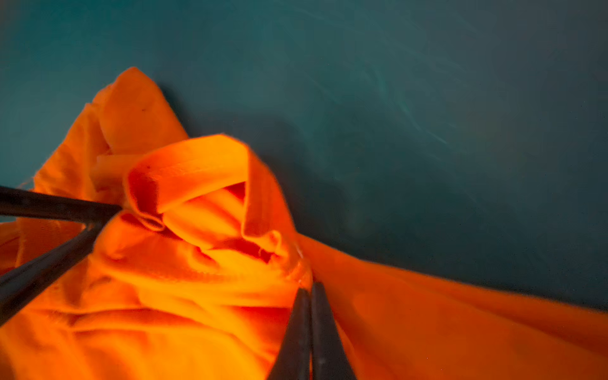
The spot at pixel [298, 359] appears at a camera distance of six centimetres.
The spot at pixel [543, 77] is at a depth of nine centimetres.
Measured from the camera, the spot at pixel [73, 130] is fifteen centimetres away.
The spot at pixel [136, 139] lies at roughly thirteen centimetres from the camera.
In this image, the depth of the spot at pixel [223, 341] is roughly eleven centimetres.
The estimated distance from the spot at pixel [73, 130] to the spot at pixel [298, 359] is twenty centimetres.
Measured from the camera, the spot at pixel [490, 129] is nine centimetres away.
